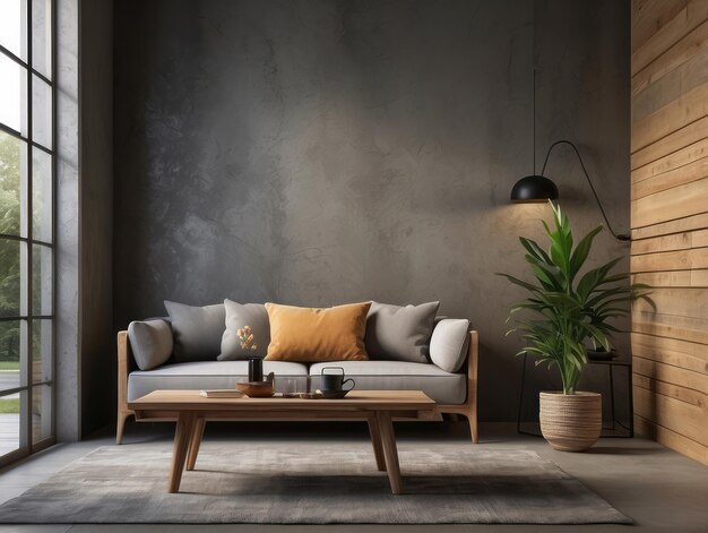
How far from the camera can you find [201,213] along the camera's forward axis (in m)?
5.64

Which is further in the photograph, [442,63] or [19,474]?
[442,63]

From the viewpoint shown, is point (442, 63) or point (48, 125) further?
point (442, 63)

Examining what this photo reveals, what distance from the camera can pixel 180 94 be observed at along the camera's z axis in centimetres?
566

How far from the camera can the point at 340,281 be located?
222 inches

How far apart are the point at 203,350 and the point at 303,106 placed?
179cm

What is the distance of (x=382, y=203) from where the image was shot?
18.6 ft

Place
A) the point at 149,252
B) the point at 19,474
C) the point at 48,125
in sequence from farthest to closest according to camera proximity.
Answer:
the point at 149,252 → the point at 48,125 → the point at 19,474

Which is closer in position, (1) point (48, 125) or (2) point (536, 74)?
(1) point (48, 125)

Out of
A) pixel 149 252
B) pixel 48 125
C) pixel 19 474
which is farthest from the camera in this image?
pixel 149 252

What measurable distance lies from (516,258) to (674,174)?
1275 mm

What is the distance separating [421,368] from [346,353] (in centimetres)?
50

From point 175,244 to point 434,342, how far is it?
191 centimetres

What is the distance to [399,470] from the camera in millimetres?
3713

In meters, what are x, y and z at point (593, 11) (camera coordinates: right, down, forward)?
(1.64, -1.74, 5.67)

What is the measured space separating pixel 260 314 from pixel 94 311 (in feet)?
3.38

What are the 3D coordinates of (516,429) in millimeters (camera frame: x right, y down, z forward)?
(1042, 1046, 5320)

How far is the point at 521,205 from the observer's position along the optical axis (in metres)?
5.68

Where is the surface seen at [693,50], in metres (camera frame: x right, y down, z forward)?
(1.81, -1.15, 4.42)

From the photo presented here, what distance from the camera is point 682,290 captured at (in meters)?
4.56

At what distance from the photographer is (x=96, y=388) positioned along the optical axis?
17.2ft

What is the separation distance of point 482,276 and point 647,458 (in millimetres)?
1717

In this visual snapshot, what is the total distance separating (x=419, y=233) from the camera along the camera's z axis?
5.65 metres
